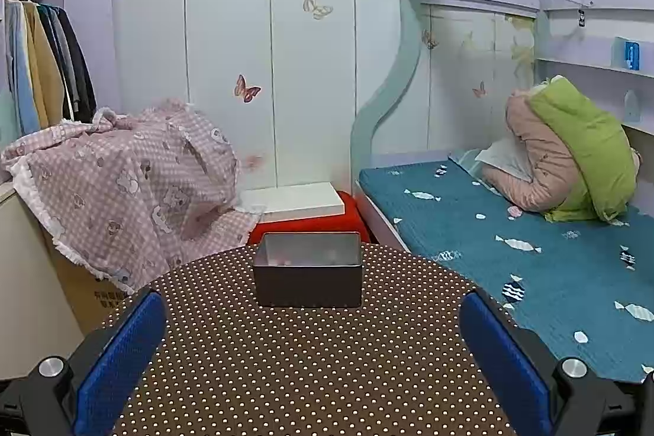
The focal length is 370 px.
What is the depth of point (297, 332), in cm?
43.2
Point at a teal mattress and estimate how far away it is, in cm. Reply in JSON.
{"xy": [578, 277], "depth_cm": 86.7}
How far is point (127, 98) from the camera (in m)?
1.550
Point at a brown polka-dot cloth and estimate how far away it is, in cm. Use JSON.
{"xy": [312, 424], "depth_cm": 30.1}
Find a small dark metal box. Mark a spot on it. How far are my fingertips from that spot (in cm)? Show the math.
Where the fingertips would meet: at (315, 290), depth ≈ 12.9 cm
Small dark metal box: at (308, 277), depth ≈ 45.9 cm
Ahead = object depth − fingertip depth = 45.9 − 12.9 = 33.0 cm
Right of the fingertips ≈ -0.5 cm
Down from the fingertips ≈ 7.6 cm
Total distance = √(ahead² + right² + down²) = √(33.0² + (-0.5)² + 7.6²) = 33.9 cm
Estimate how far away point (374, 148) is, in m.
1.821
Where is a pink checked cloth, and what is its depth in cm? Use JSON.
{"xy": [134, 187], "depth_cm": 94.0}
